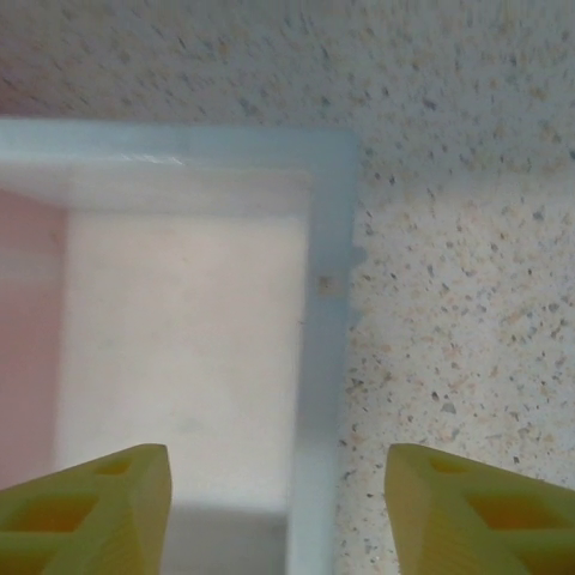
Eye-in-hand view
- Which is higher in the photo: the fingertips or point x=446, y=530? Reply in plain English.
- The fingertips are higher in the photo.
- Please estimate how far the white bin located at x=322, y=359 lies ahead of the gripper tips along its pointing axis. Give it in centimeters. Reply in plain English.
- In the pointing direction, the distance still to close between the jaws and the white bin located at x=322, y=359 is 2.2 cm.
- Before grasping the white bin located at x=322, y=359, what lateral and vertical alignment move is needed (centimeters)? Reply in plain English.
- You point straight at the white bin located at x=322, y=359 after moving 1.1 cm right and 1.1 cm up.
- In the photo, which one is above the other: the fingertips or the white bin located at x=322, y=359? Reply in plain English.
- In the photo, the white bin located at x=322, y=359 is above the fingertips.
